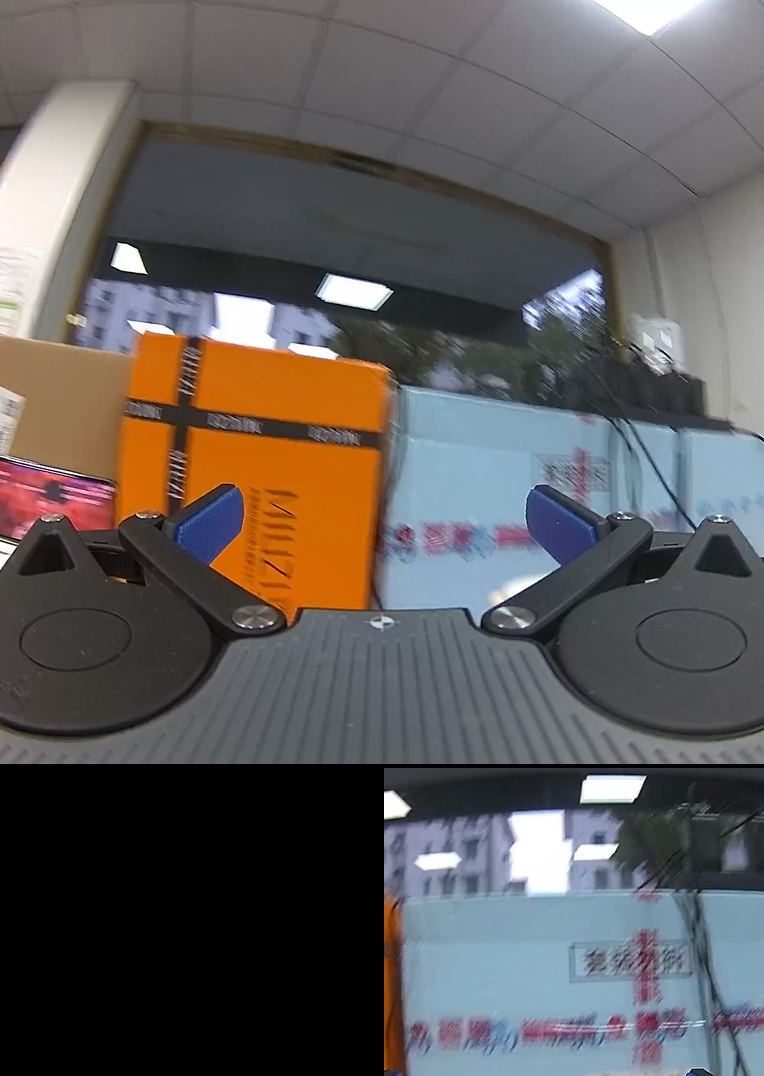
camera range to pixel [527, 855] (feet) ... 12.2
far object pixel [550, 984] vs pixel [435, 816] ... pixel [435, 816]
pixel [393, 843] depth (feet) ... 11.7
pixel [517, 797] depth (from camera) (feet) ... 12.2
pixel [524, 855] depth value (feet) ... 12.2
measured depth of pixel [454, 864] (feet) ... 11.9
